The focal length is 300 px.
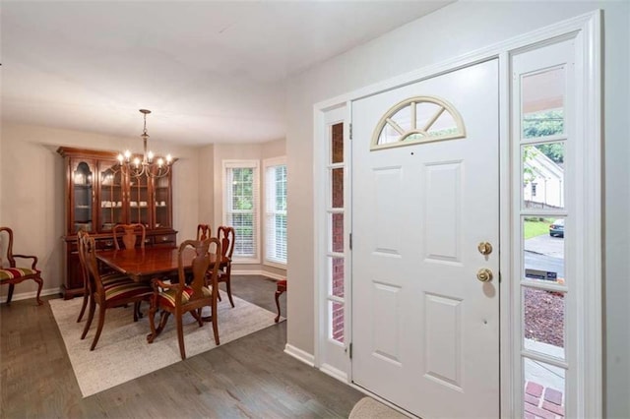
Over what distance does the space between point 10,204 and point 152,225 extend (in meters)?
1.74

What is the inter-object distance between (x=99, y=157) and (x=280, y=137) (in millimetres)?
2745

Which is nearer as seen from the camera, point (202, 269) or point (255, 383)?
point (255, 383)

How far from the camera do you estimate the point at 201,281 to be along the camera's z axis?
2.83 metres

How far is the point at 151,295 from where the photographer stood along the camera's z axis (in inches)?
120

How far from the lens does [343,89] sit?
7.45 feet

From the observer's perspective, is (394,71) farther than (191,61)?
No

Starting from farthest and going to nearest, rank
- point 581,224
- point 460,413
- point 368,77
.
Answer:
point 368,77
point 460,413
point 581,224

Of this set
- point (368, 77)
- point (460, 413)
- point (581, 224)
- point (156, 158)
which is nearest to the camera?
point (581, 224)

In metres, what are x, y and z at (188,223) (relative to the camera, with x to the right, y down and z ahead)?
(-2.45, 0.28, 5.89)

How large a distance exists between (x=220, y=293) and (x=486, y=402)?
383 cm

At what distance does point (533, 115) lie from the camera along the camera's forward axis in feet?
4.93

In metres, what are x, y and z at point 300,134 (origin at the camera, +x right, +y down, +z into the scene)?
(-0.12, -0.64, 2.59)

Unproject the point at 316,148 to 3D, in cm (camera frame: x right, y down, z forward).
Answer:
(1, -49, 243)

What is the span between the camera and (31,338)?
296cm

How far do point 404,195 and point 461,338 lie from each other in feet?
2.92

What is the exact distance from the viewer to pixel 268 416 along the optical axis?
1927 mm

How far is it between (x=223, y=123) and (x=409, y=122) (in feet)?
10.3

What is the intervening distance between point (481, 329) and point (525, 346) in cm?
20

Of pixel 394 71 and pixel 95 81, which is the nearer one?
pixel 394 71

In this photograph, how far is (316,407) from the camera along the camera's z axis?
6.57ft

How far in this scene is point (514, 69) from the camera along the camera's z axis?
153cm

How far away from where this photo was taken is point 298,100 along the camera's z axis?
2.61 metres
